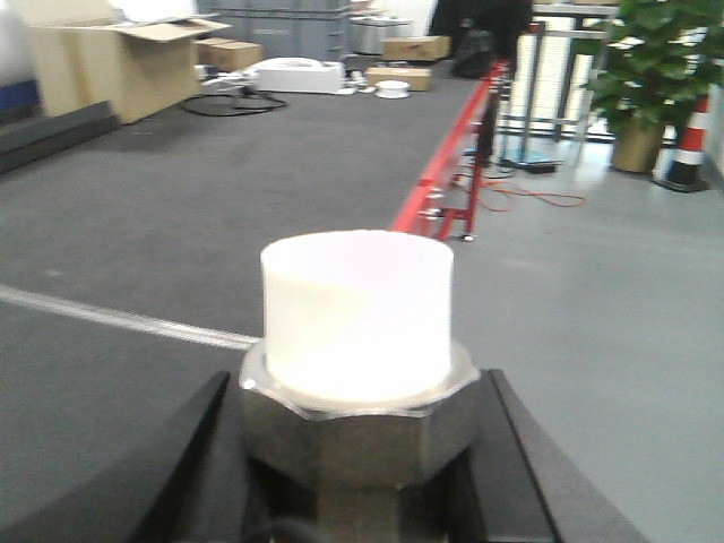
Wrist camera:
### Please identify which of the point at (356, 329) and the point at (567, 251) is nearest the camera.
the point at (356, 329)

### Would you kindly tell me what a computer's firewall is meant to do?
Block unwanted network traffic

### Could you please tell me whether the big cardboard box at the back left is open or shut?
The big cardboard box is open, with its flaps spread out.

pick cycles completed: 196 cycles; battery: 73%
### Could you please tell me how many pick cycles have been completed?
196 cycles

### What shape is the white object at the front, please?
It is shaped like a short cylinder.

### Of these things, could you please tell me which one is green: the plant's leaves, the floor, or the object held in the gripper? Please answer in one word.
Leaves

